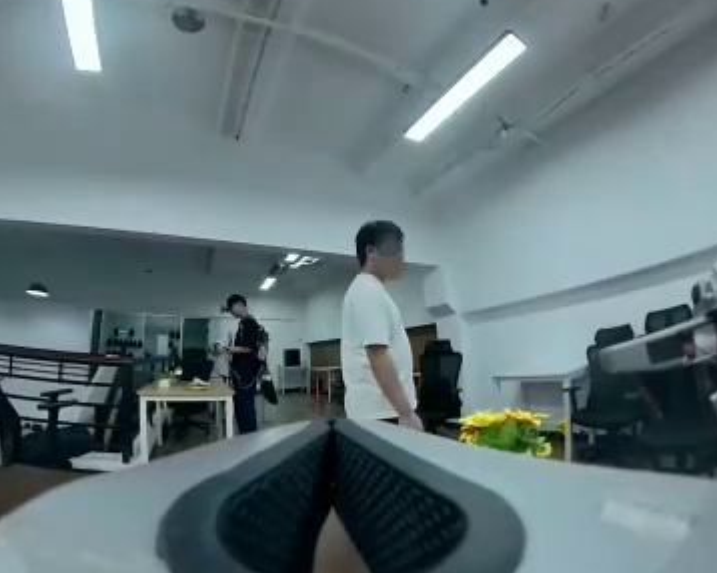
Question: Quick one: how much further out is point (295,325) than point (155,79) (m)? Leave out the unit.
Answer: 3.50

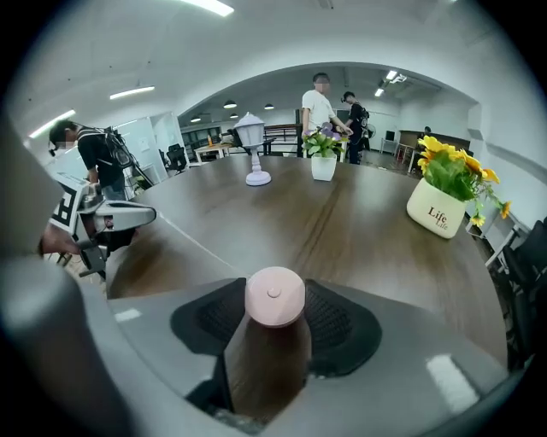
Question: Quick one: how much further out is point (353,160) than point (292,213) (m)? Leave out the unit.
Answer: 2.28

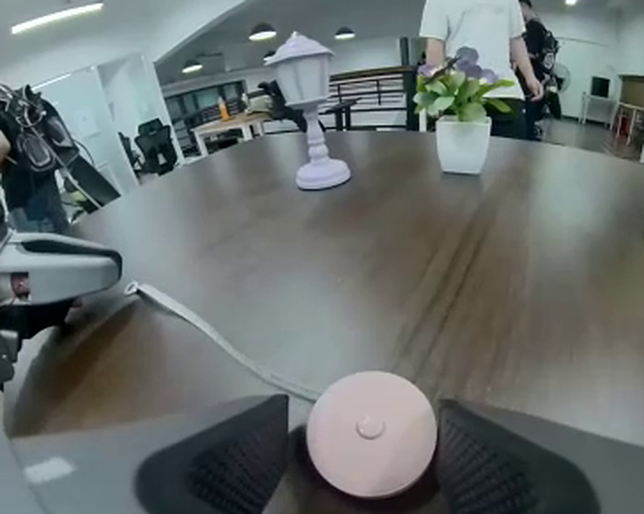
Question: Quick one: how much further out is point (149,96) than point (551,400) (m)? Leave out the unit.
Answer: 4.10

